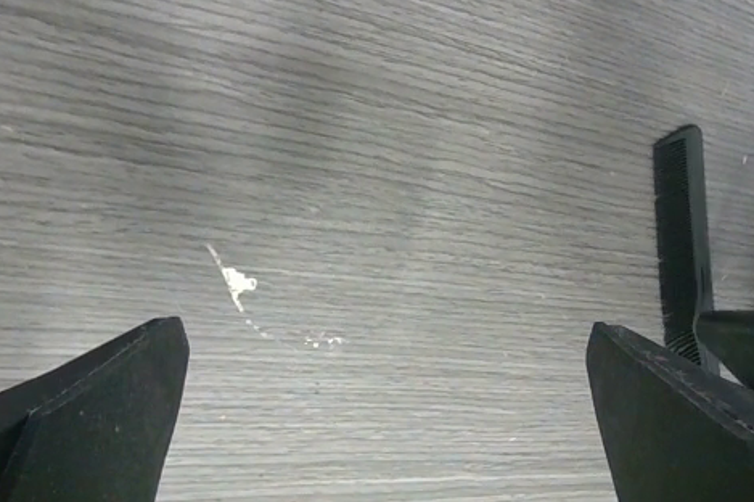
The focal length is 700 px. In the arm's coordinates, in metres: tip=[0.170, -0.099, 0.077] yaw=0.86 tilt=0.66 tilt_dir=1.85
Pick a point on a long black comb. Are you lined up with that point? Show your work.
Long black comb: at (679, 152)
Spot straight below the gripper: (295, 242)
Gap right in the image ≈ 0.144 m
Gap up in the image ≈ 0.017 m
Image right, in the arm's axes = (cos(yaw), sin(yaw)) = (cos(0.86), sin(0.86)) = (0.652, 0.758)
Image up, in the arm's axes = (-sin(yaw), cos(yaw)) = (-0.758, 0.652)
Move = gap right * image right + gap up * image up = 0.144 * (0.652, 0.758) + 0.017 * (-0.758, 0.652) = (0.081, 0.120) m
New position = tip + move = (0.170, -0.099) + (0.081, 0.120) = (0.251, 0.021) m
Distance to move = sqrt(0.081^2 + 0.120^2) = 0.145 m
Lined up (within 0.02 m)? 0.145 >= 0.02, so no
